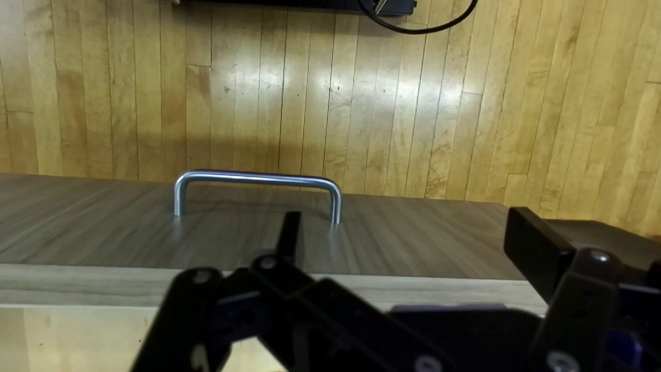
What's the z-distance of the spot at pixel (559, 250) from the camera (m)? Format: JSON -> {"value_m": 0.123}
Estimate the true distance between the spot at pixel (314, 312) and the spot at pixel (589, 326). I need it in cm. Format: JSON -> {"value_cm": 5.8}
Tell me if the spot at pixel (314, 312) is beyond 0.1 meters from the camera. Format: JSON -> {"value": false}
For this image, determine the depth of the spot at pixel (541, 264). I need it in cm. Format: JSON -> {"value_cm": 13.3}
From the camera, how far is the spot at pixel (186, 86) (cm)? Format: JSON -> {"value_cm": 91.4}
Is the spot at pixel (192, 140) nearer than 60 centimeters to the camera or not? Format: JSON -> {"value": false}
